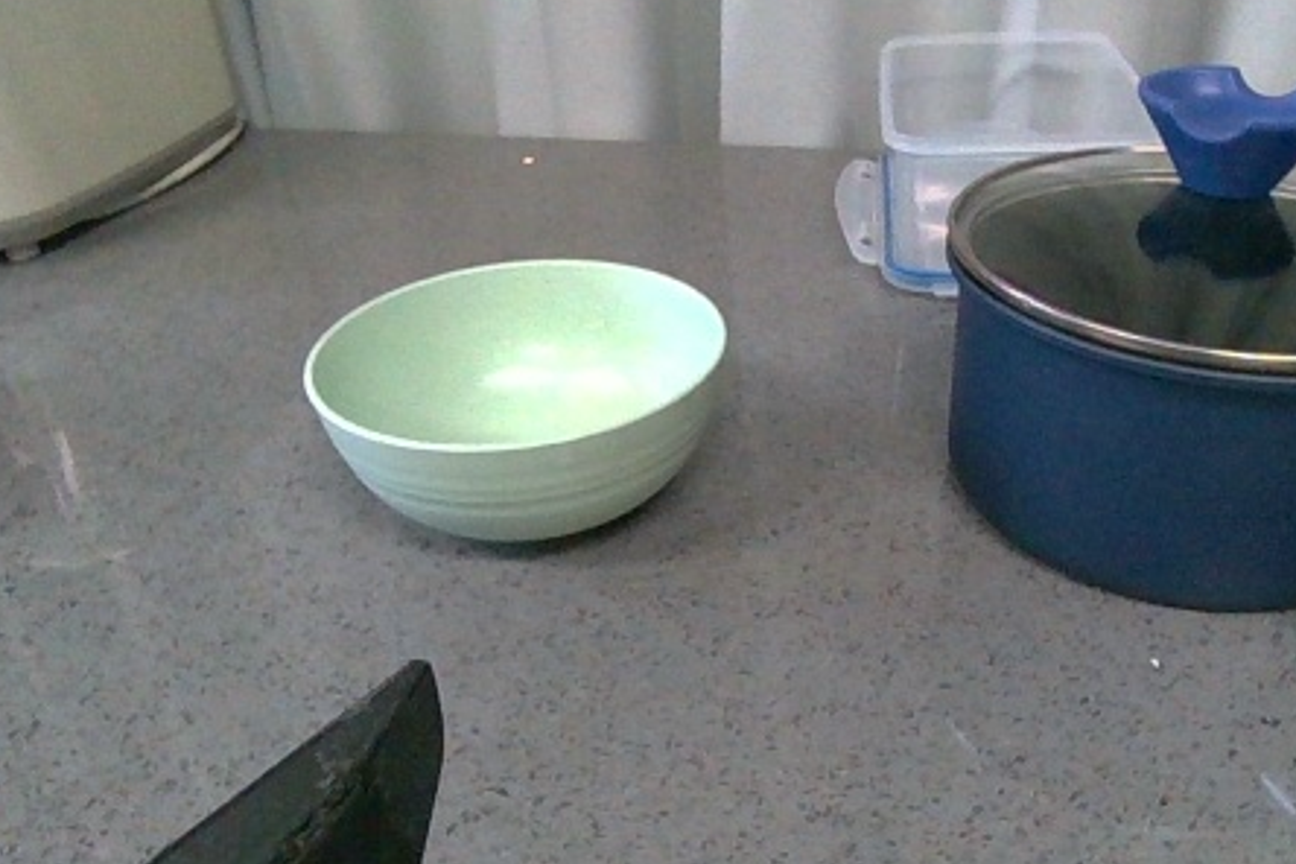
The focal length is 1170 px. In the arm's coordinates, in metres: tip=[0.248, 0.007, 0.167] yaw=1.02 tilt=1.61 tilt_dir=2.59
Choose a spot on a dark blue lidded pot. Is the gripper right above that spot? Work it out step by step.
Dark blue lidded pot: pixel (1209, 378)
Where the gripper would land: below the image
Error right in the image ≈ 0.096 m
Error up in the image ≈ 0.196 m
Image right, in the arm's axes = (cos(yaw), sin(yaw)) = (cos(1.02), sin(1.02)) = (0.523, 0.852)
Image up, in the arm's axes = (-sin(yaw), cos(yaw)) = (-0.852, 0.523)
Move = error right × image right + error up × image up = 0.096 × (0.523, 0.852) + 0.196 × (-0.852, 0.523) = (-0.117, 0.184) m
Target = tip + move = (0.248, 0.007) + (-0.117, 0.184) = (0.131, 0.191) m
Distance to move = √((-0.117)² + 0.184²) = 0.218 m
Lined up (within 0.02 m)? 0.218 ≥ 0.02, so no
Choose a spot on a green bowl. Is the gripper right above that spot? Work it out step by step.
Green bowl: pixel (518, 395)
Where the gripper would land: below the image
Error right in the image ≈ -0.120 m
Error up in the image ≈ 0.314 m
Image right, in the arm's axes = (cos(yaw), sin(yaw)) = (cos(1.02), sin(1.02)) = (0.523, 0.852)
Image up, in the arm's axes = (-sin(yaw), cos(yaw)) = (-0.852, 0.523)
Move = error right × image right + error up × image up = -0.120 × (0.523, 0.852) + 0.314 × (-0.852, 0.523) = (-0.330, 0.062) m
Target = tip + move = (0.248, 0.007) + (-0.330, 0.062) = (-0.082, 0.069) m
Distance to move = √((-0.330)² + 0.062²) = 0.336 m
Lined up (within 0.02 m)? 0.336 ≥ 0.02, so no
